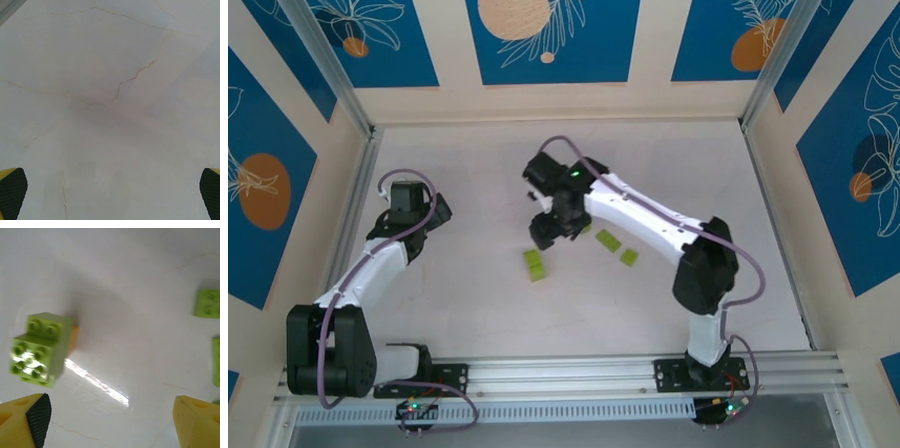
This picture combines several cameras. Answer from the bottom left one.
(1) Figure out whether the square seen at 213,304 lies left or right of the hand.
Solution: right
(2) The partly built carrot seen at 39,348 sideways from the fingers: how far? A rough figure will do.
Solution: 2 inches to the left
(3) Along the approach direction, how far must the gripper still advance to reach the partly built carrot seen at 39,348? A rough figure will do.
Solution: 2 inches
